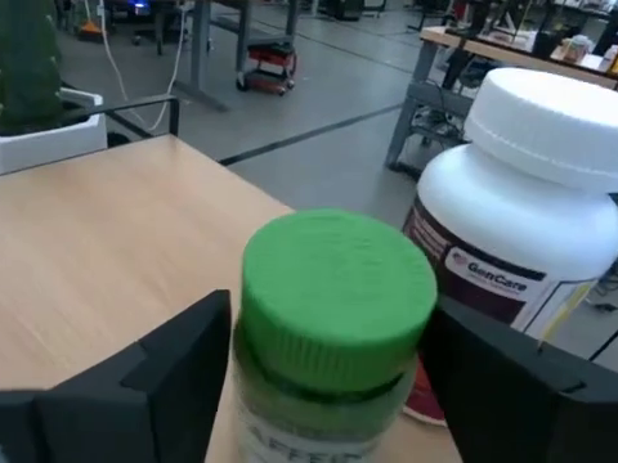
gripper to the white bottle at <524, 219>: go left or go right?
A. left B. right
B
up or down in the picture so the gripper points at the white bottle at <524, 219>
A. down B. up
B
